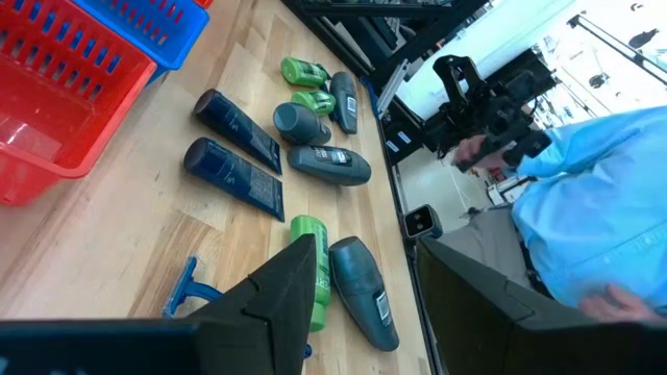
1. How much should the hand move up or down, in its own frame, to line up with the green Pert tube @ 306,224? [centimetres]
7.0 centimetres down
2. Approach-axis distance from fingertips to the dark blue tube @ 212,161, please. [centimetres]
around 13.7 centimetres
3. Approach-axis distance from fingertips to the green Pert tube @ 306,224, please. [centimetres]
around 16.5 centimetres
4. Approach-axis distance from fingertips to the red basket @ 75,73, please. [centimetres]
around 12.0 centimetres
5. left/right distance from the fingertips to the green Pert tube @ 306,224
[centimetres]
3.6 centimetres left
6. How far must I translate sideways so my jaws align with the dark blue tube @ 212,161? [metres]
0.099 metres left
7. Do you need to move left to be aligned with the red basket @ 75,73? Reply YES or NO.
YES
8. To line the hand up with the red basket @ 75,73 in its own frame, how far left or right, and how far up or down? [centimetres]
17.0 centimetres left, 5.3 centimetres up
